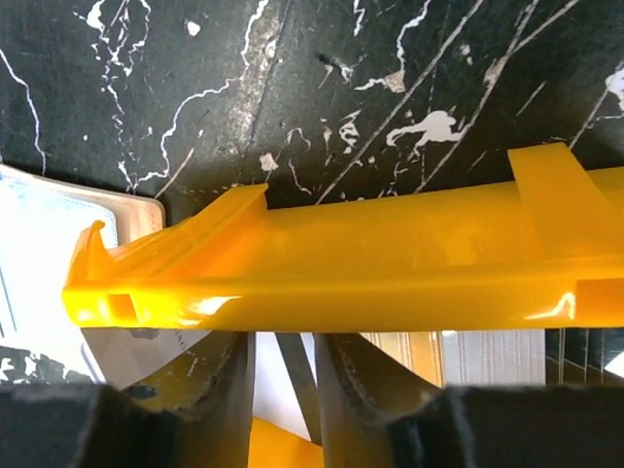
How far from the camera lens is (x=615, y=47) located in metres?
0.122

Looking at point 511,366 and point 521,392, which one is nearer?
point 521,392

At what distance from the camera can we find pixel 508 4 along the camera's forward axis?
12.4 centimetres

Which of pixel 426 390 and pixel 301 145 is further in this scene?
pixel 301 145

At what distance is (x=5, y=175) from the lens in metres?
0.188

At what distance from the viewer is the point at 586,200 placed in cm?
9.6

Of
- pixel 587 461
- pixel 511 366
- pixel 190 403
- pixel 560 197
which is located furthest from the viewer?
pixel 511 366

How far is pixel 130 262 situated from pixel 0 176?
119 mm

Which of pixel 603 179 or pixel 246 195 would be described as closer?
pixel 603 179

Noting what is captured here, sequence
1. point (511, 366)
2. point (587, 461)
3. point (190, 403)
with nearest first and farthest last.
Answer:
point (587, 461) < point (190, 403) < point (511, 366)

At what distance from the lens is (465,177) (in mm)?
145

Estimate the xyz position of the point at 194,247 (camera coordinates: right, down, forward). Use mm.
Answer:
(-29, 3, 113)

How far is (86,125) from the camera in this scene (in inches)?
6.81

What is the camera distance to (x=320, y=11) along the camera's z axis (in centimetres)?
13.6

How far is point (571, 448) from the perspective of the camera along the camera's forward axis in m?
0.032

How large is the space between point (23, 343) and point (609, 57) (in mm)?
265

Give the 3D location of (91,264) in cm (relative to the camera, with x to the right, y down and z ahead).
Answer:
(-5.3, 0.7, 10.9)

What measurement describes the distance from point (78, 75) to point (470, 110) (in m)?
0.136

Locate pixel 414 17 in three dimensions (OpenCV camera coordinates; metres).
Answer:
(0.028, -0.060, 0.130)

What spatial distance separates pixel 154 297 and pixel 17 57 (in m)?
0.135

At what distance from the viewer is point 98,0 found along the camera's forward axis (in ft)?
0.498

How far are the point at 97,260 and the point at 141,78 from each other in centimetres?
7.8

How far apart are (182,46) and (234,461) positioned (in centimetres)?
12.6
